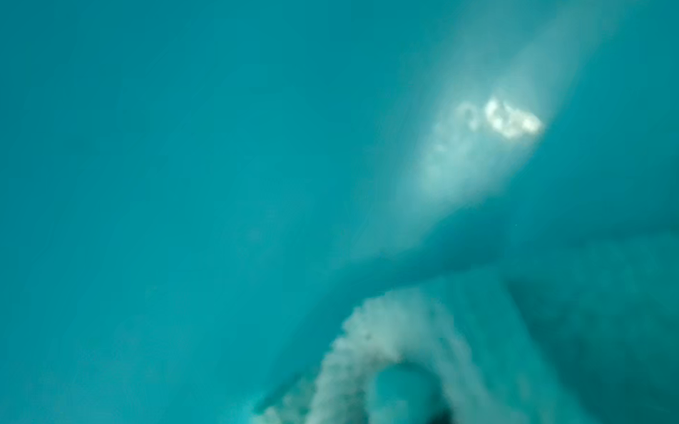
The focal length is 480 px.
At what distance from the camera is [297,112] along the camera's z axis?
0.233 ft

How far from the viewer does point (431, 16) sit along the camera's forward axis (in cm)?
6.3

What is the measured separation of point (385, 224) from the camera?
71mm

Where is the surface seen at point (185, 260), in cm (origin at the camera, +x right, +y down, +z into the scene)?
(-2.2, 0.7, 7.9)

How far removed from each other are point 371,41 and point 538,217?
0.031 meters

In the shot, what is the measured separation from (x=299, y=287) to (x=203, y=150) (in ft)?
0.072

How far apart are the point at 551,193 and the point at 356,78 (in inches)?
1.18

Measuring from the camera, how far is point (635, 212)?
56 mm

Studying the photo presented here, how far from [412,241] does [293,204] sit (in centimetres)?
1.8

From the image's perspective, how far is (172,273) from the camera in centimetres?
8.0

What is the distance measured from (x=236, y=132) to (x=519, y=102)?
39 millimetres

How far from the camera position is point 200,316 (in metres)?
0.081

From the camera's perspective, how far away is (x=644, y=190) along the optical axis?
0.054 m

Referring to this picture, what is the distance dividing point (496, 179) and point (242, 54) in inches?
1.45

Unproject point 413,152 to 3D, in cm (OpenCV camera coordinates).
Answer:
(1.1, -0.8, 6.8)

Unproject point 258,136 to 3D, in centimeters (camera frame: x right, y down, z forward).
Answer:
(-1.0, -0.9, 7.3)

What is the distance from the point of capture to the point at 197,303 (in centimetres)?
8.1

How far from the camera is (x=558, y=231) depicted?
0.063 meters
